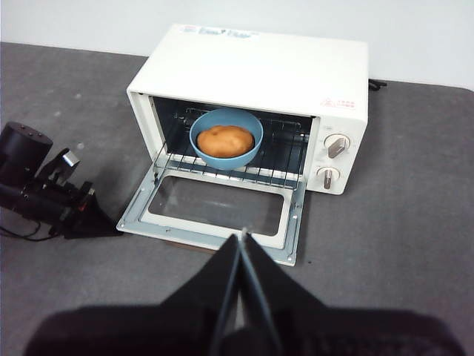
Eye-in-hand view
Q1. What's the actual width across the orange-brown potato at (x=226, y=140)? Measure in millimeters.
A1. 51 millimeters.

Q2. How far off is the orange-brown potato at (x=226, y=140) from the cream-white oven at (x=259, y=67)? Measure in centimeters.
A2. 12.9 centimeters.

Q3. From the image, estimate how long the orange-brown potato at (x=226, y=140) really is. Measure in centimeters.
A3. 9.3 centimeters.

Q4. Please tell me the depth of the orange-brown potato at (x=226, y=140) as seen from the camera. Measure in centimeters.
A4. 52.6 centimeters.

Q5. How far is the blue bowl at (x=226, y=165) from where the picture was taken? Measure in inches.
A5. 20.8 inches.

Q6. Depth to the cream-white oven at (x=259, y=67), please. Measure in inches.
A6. 21.0 inches.

